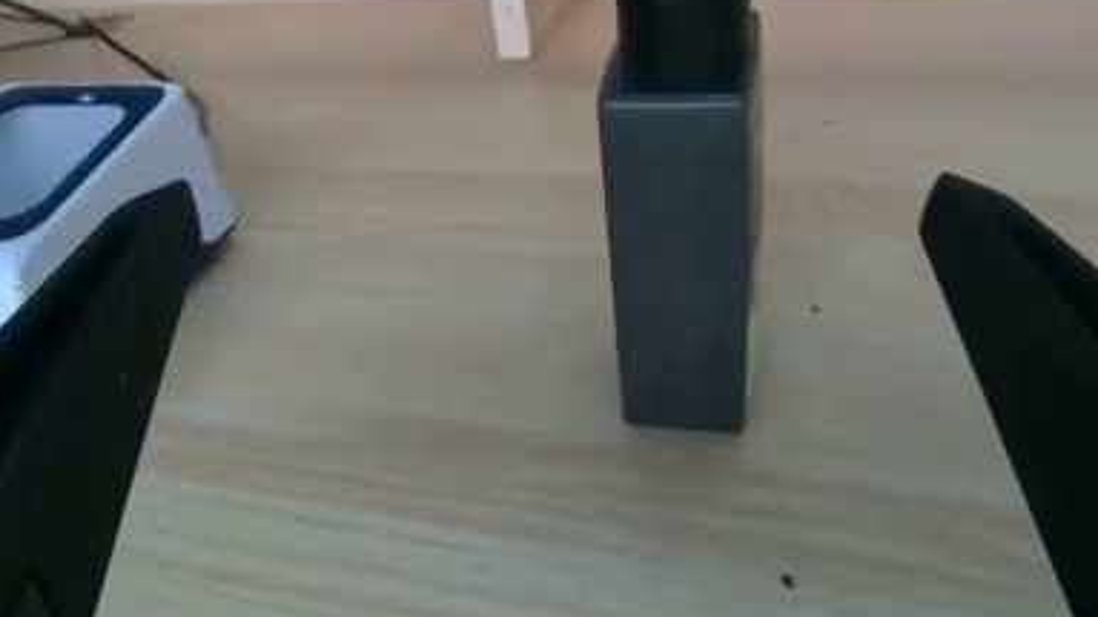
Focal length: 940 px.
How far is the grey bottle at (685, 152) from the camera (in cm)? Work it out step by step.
Physical span ≈ 3.5 cm
Endpoints: (600, 152), (758, 152)
Apparent span = 758 − 600 = 158 px
Distance = focal length × physical span / apparent span = 940 × 3.5 / 158 = 20.8 cm
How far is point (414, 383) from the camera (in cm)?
29.0
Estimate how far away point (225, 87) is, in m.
0.518
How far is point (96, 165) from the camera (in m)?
0.309
